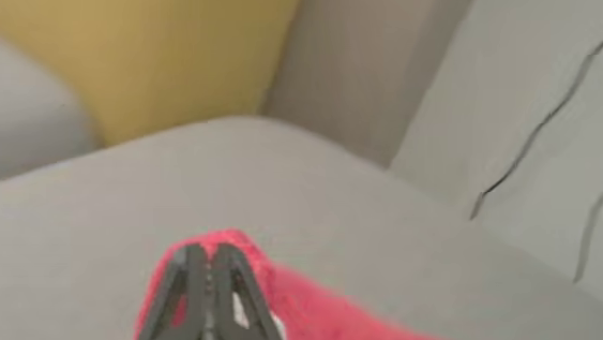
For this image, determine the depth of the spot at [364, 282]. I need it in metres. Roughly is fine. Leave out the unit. 0.42
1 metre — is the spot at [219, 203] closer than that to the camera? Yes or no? Yes
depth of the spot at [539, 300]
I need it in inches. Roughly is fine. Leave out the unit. 20
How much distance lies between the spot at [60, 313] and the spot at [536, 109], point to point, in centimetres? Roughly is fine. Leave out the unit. 90
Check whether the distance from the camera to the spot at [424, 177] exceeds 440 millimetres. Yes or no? Yes
